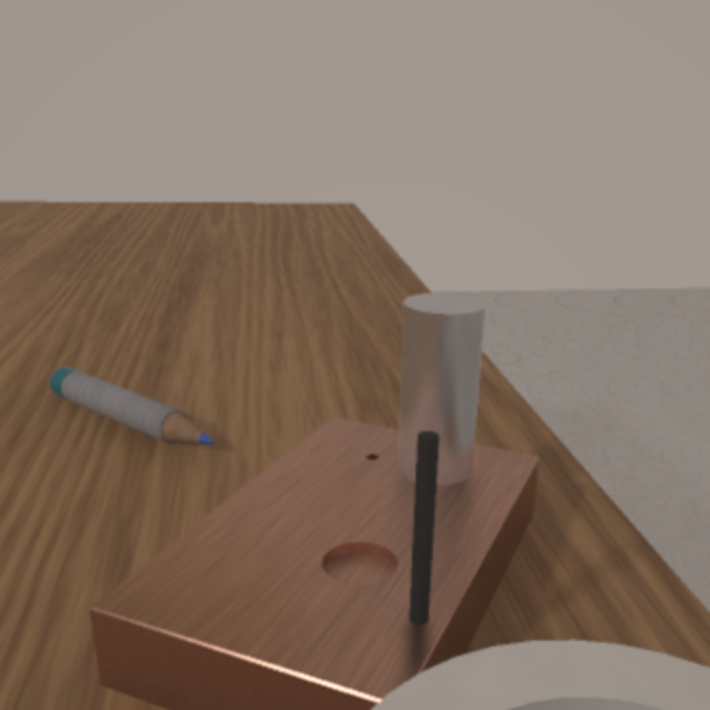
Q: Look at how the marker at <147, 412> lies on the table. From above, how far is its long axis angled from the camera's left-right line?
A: 40°
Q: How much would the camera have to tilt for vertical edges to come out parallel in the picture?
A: 18°
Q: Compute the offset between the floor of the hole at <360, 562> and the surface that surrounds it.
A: 0.4 cm
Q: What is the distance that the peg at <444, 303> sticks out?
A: 6.6 cm
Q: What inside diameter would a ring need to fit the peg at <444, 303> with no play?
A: 2.9 cm
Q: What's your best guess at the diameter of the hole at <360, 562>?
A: 2.4 cm
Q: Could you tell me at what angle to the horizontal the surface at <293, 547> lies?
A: 0°
